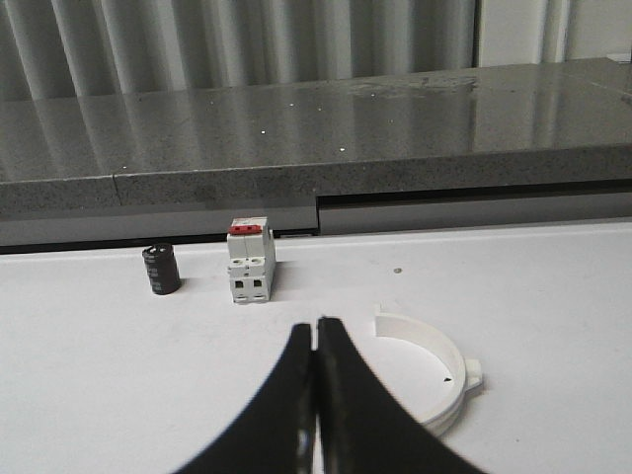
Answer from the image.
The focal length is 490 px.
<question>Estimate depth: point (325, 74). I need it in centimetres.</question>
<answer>~107.9 cm</answer>
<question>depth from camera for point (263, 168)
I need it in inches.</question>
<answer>~21.5 in</answer>
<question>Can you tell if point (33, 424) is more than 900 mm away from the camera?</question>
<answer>no</answer>
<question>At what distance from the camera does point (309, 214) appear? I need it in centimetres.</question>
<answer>~59.1 cm</answer>
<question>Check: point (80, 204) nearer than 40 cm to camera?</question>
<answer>no</answer>
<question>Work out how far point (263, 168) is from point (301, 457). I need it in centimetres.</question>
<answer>~49.5 cm</answer>
